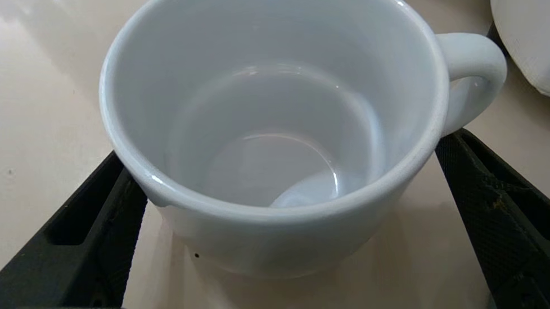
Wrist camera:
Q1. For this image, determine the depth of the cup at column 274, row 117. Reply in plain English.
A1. 5.4 in, roughly.

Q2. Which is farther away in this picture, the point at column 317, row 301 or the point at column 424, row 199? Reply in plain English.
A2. That would be the point at column 424, row 199.

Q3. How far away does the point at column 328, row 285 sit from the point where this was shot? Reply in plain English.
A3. About 5.3 in.

